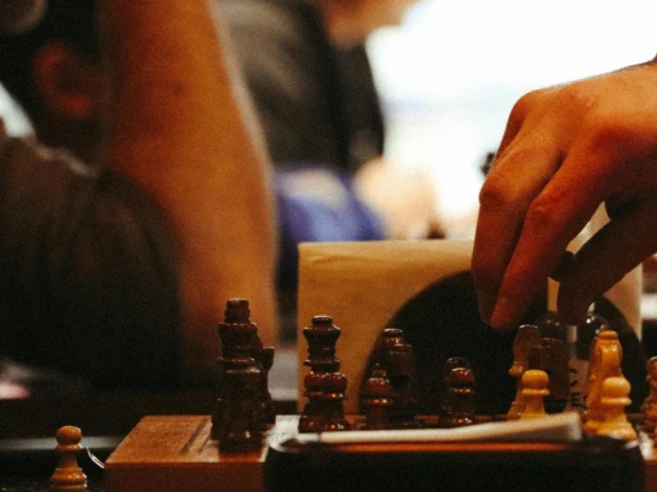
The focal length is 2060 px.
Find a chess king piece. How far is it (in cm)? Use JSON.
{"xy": [239, 383], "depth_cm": 121.7}
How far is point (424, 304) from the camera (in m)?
1.403
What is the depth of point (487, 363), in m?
1.397
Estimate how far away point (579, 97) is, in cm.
122.9
